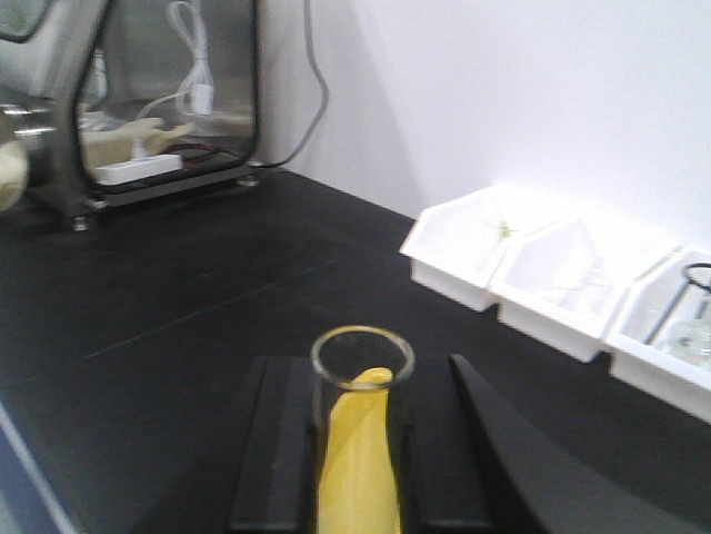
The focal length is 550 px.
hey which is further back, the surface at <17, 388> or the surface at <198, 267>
surface at <198, 267>
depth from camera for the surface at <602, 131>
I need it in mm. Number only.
829
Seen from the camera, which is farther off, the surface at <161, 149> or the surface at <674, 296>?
surface at <161, 149>
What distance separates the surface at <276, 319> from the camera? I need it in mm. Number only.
772
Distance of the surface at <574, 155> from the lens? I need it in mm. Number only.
870
